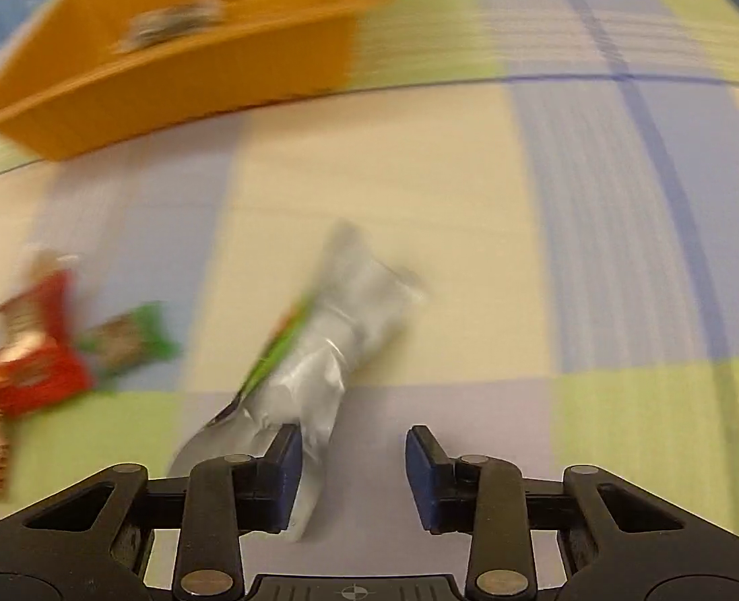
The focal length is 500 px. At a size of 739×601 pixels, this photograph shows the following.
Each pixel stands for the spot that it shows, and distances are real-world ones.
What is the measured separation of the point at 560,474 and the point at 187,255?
0.626 ft

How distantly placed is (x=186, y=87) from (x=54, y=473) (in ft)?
0.69

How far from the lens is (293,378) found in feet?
0.50

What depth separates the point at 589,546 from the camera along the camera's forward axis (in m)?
0.07

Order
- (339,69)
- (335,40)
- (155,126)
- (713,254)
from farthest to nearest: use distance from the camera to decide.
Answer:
(155,126) > (339,69) > (335,40) > (713,254)

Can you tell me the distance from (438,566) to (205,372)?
0.12 m

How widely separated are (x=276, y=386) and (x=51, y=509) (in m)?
0.09

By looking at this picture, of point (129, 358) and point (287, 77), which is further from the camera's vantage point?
point (287, 77)

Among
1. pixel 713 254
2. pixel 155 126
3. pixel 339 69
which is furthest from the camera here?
pixel 155 126

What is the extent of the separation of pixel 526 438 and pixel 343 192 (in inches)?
5.48

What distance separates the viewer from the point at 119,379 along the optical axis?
0.21 metres

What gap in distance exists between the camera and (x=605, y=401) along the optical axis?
169 millimetres

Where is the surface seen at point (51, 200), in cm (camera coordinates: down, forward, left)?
(-6.8, 28.0, 20.8)

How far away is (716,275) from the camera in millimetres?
183

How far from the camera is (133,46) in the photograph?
328mm

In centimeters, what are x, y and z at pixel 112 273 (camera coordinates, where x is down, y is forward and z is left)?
(-1.5, 23.8, 13.4)

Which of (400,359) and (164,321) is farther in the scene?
(164,321)

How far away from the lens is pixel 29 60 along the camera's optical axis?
284mm

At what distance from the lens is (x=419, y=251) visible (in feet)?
0.70

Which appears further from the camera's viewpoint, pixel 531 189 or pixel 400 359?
pixel 531 189

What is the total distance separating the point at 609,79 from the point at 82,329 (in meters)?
0.32

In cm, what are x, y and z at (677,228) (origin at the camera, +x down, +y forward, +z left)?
(-3.4, 19.8, -14.0)

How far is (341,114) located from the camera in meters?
0.27
